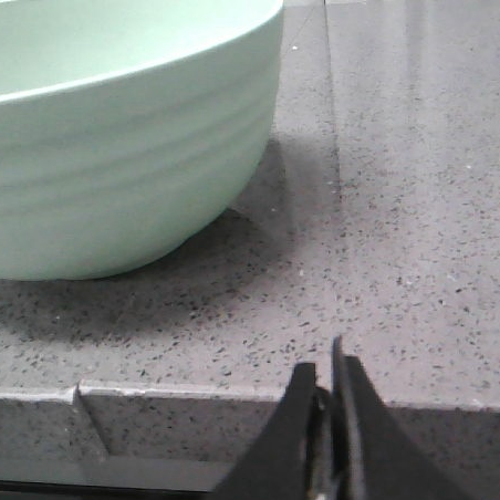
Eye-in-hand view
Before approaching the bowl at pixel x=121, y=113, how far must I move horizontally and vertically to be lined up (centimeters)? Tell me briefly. That's 6.1 cm left and 5.3 cm up.
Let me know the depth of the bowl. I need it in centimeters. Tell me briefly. Somewhere near 16.1 cm.
